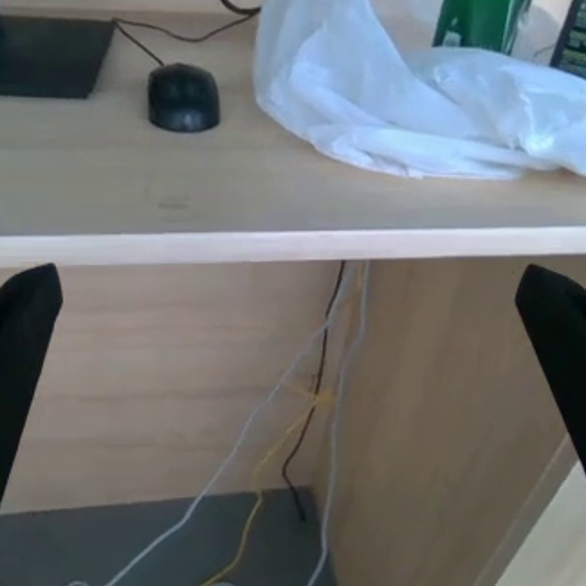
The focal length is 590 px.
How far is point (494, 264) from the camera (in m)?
0.574
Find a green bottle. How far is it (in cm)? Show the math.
Location: (473, 13)
Edges: (444, 4), (524, 12)
Size in pixels = √((524 − 444)² + (12 − 4)²) = 80 px
Actual size ≈ 5.5 cm
Distance = focal length × actual size / size in pixels = 590 × 5.5 / 80 = 40.6 cm
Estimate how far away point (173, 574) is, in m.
1.067
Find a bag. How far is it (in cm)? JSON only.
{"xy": [428, 112], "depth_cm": 34.9}
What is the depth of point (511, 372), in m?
0.559
